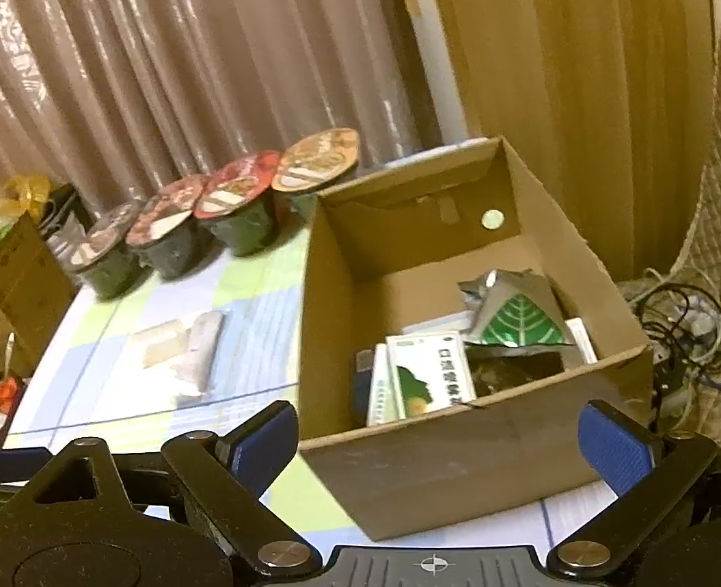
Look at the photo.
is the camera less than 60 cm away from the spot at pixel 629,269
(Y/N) N
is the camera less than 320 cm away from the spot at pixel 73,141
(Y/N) Y
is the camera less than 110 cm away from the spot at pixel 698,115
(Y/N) Y
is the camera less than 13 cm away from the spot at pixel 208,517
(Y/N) Y
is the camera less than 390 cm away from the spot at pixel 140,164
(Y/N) Y
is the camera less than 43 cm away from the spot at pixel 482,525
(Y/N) Y
